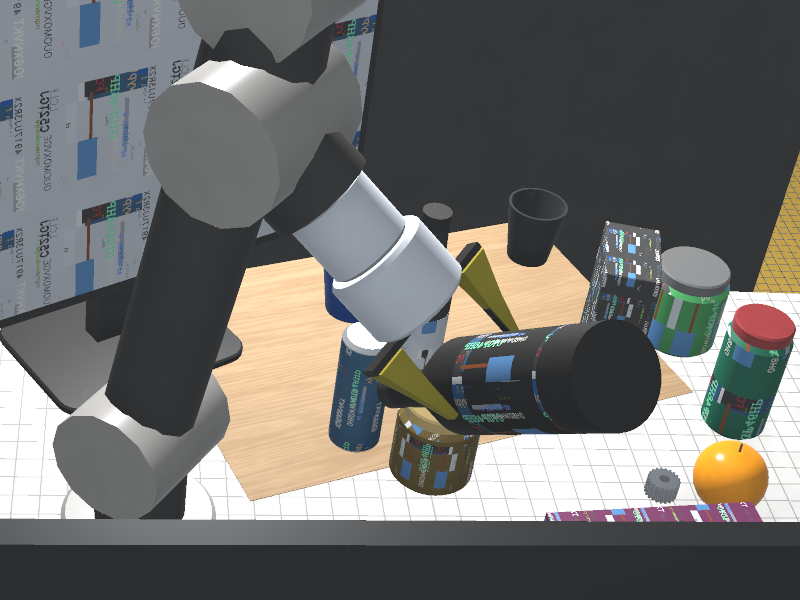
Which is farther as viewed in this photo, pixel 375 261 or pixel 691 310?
pixel 691 310

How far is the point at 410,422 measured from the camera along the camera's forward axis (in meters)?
1.51

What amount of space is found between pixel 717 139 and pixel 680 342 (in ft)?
1.62

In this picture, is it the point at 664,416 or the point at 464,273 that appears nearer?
the point at 464,273

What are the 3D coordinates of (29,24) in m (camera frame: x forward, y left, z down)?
(1.370, 0.327, -0.243)

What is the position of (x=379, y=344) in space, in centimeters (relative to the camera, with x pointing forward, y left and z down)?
(151.3, 2.0, 4.3)

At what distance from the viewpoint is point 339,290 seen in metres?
1.11

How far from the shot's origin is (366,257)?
1089mm

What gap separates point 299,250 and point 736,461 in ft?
2.72

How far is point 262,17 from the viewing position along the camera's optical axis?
3.365 feet

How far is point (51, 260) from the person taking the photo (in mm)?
1536

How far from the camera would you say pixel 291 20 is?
3.334 feet

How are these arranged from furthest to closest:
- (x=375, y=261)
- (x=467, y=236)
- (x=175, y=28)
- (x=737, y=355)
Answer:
(x=467, y=236) → (x=737, y=355) → (x=175, y=28) → (x=375, y=261)

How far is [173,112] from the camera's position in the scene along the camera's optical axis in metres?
1.04

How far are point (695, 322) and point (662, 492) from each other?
0.26 meters

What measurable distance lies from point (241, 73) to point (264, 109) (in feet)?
0.11

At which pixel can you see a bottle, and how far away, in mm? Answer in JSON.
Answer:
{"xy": [544, 380], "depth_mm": 1042}

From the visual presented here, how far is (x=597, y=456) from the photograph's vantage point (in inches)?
64.22

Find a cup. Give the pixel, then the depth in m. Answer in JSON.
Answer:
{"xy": [533, 225], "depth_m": 1.855}
